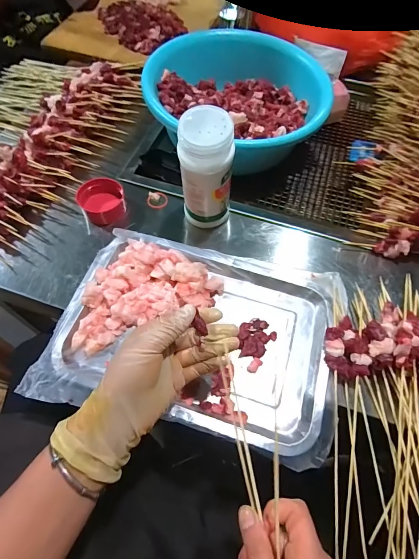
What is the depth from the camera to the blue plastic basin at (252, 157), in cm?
54.0
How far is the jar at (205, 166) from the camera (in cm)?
41.1
